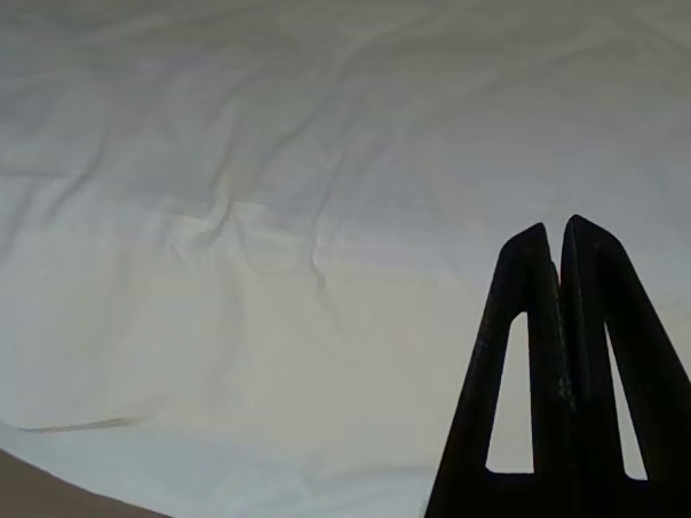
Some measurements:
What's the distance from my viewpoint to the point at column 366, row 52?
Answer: 0.489 m.
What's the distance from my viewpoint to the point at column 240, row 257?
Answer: 0.435 m.
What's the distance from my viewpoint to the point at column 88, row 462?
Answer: 0.590 m.
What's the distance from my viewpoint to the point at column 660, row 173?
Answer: 0.370 m.
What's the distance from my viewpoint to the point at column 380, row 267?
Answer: 0.404 m.
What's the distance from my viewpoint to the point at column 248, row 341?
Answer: 0.472 m.
